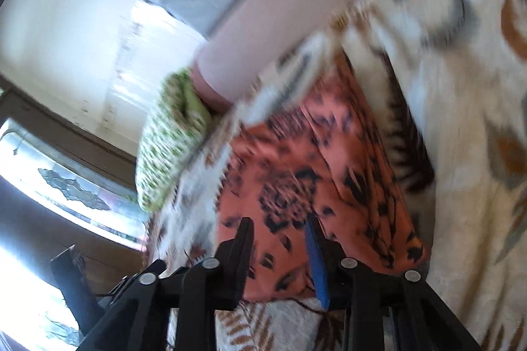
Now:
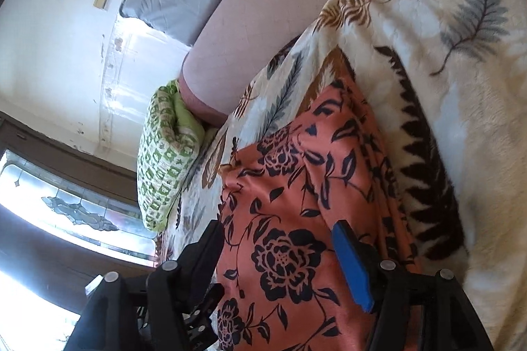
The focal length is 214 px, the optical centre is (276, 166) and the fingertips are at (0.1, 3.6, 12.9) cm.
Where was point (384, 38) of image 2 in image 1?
[379, 43]
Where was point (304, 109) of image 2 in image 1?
[309, 96]
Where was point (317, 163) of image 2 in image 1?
[321, 124]
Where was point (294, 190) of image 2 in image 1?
[302, 150]
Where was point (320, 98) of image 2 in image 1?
[324, 85]
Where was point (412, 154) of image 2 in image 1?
[393, 123]
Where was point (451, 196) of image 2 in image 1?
[422, 146]
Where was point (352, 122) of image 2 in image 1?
[351, 98]
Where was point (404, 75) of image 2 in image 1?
[391, 70]
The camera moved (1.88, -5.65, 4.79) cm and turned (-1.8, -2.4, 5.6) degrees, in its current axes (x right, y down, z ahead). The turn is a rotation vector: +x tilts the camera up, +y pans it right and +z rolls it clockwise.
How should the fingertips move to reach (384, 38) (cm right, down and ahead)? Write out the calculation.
Same point in image 1: (379, 43)
Lens distortion: too large to triangulate
Estimated depth ≈ 19.8 cm
Right of the camera ≈ 13.0 cm
Down from the camera ≈ -15.3 cm
From the fingertips = (right, down, depth) - fingertips = (13.0, -15.3, 19.8) - (0.1, 3.6, 12.9) = (12.9, -18.9, 6.9) cm
Would closing now pinch that exact spot? no
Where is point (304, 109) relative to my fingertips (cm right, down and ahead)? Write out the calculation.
Same point in image 1: (309, 96)
Lens distortion: too large to triangulate
Estimated depth ≈ 30.2 cm
Right of the camera ≈ 4.1 cm
Down from the camera ≈ -8.2 cm
From the fingertips = (right, down, depth) - fingertips = (4.1, -8.2, 30.2) - (0.1, 3.6, 12.9) = (4.0, -11.8, 17.3) cm
Would closing now pinch that exact spot? no
